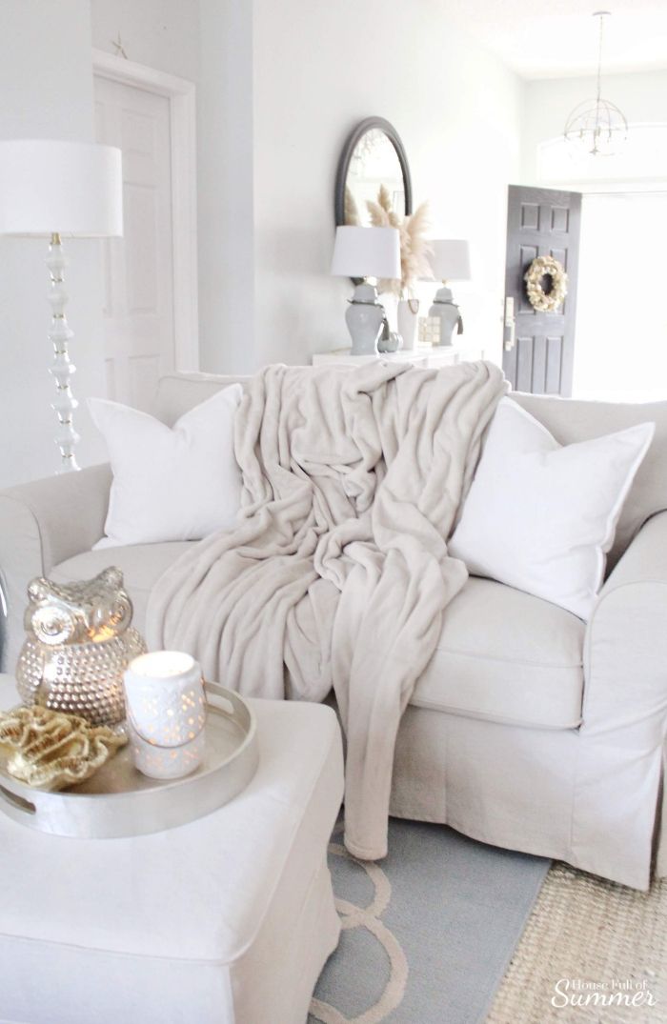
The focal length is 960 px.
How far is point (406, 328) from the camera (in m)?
5.426
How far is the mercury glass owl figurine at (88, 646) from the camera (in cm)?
136.9
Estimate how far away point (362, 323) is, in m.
4.691
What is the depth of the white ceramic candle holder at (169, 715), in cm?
130.4
